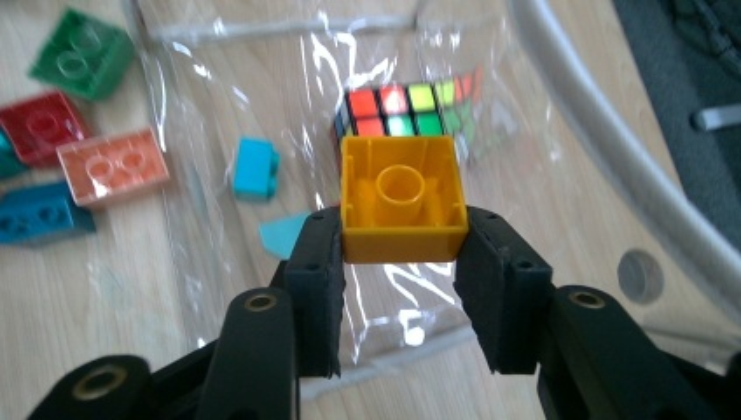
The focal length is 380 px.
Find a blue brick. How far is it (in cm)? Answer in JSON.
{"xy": [257, 160], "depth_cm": 21.8}
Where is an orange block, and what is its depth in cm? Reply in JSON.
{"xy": [114, 168], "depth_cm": 20.5}
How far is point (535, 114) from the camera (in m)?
0.319
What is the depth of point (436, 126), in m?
0.224
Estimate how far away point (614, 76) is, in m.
0.352
